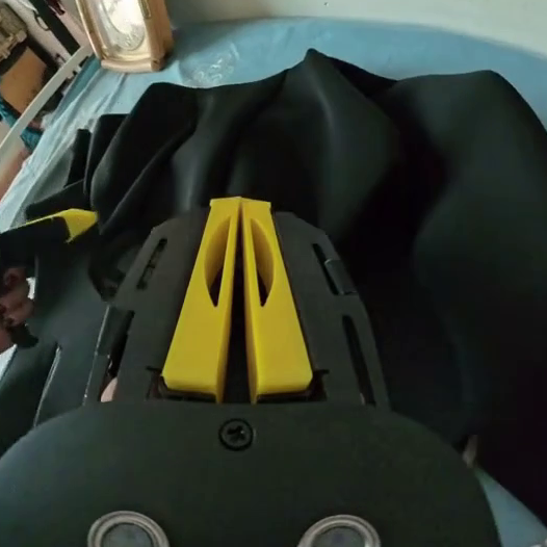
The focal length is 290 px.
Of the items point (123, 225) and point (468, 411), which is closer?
point (468, 411)

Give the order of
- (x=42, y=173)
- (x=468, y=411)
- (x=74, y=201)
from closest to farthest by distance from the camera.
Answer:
(x=468, y=411), (x=74, y=201), (x=42, y=173)

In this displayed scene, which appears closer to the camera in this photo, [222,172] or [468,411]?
[468,411]

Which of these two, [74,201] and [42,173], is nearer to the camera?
[74,201]

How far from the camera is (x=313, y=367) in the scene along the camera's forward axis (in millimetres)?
70

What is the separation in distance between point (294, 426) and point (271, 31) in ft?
1.906

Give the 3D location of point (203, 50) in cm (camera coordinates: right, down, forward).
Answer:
(-13.8, -45.5, 47.0)

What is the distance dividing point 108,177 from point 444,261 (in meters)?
0.417

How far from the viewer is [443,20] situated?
27.6cm

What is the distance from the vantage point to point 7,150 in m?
0.608

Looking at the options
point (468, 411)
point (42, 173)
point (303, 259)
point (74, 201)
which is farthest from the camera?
point (42, 173)

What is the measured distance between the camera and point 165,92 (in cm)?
36.5

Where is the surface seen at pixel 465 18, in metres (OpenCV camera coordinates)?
(0.289, -0.329, 0.253)

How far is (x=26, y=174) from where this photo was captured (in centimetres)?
63.7

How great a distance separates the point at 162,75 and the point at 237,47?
19.3cm

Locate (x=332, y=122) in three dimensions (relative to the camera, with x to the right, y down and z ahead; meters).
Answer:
(0.058, -0.137, 0.244)

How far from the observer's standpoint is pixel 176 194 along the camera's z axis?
1.037ft

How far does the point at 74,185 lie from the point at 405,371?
0.533 m

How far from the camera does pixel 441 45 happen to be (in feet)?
0.903

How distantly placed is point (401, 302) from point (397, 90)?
199 millimetres

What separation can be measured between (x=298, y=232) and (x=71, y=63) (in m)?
1.045

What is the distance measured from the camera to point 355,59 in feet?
1.049

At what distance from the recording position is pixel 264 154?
27.1 centimetres
